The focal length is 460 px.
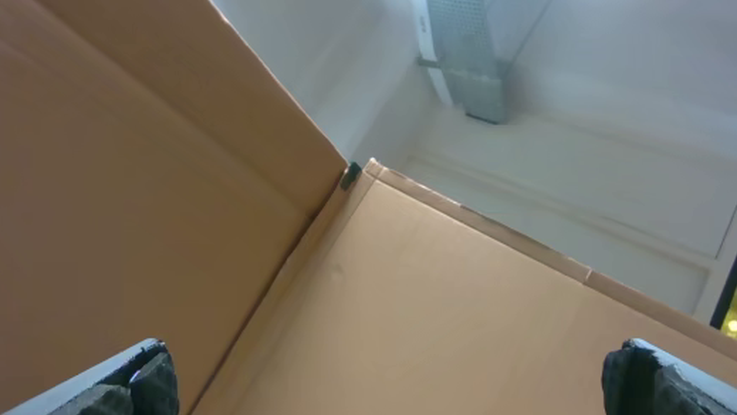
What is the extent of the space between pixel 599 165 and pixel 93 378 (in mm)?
3247

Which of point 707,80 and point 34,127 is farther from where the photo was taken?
point 707,80

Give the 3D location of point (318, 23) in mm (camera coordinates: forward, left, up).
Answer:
(2750, 292, 1098)

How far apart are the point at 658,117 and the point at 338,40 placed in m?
2.009

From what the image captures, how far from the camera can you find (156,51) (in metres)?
0.589

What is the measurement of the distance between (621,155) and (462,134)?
111.5cm

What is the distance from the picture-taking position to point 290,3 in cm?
256.4

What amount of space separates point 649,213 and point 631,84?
77.8cm

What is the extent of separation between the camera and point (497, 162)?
3240 millimetres

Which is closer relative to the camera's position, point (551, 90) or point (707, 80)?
point (707, 80)

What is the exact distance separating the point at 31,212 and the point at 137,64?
8.18 inches

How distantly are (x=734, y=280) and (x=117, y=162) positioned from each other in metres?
2.891

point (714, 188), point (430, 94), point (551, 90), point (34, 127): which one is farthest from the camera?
point (430, 94)

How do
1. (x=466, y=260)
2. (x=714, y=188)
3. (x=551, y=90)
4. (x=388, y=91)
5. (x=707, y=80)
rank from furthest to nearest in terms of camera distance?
(x=388, y=91), (x=551, y=90), (x=714, y=188), (x=707, y=80), (x=466, y=260)

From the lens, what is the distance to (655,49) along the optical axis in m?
2.322

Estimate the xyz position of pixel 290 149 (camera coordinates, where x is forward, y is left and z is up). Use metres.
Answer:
(0.848, 0.140, 0.105)

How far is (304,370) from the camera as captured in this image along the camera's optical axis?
0.915 metres

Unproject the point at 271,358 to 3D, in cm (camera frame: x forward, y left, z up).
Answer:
(94.4, 19.2, -30.4)

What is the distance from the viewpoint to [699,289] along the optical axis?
2394 mm

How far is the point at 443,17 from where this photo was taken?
9.402ft

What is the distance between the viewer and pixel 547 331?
2.676ft

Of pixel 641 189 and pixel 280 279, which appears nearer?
pixel 280 279

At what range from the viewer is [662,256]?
253.7cm
